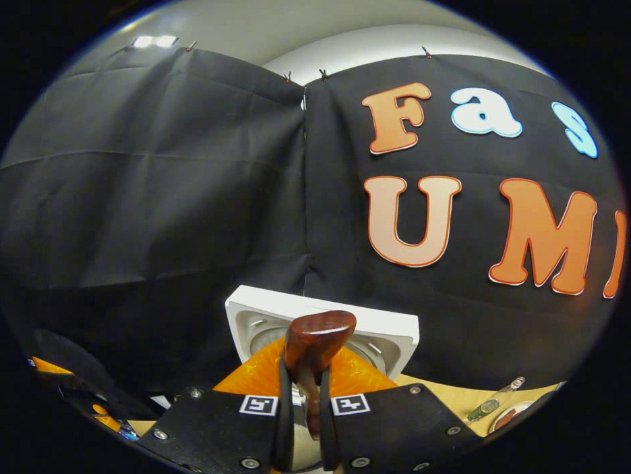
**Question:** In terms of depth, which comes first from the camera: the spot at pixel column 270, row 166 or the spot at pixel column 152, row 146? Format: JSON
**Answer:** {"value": "spot at pixel column 152, row 146"}

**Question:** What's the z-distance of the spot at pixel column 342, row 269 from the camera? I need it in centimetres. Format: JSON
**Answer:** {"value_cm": 84}

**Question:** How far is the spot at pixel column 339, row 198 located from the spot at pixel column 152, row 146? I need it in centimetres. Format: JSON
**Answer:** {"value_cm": 73}

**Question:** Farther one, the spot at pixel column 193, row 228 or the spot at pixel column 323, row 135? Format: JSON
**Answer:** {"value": "spot at pixel column 323, row 135"}

